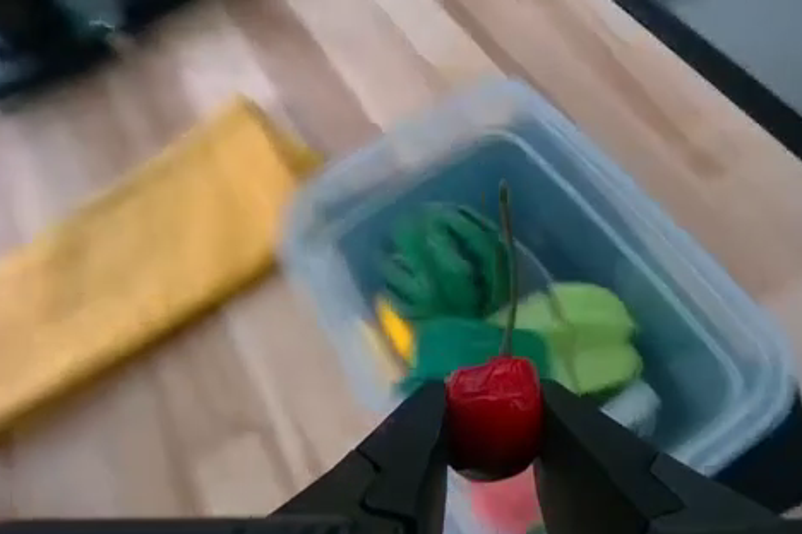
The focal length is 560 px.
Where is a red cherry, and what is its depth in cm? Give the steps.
Location: (496, 399)
Edges: (492, 360), (497, 478)
Span in pixels = √((497 - 492)² + (478 - 360)²) = 118 px
Physical span ≈ 2.0 cm
Depth = focal length × physical span / span in pixels = 560 × 2.0 / 118 = 9.5 cm
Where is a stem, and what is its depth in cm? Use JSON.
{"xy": [502, 187], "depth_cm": 26.8}
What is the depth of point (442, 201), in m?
0.263
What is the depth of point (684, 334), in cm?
21.1
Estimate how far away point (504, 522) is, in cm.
17.8
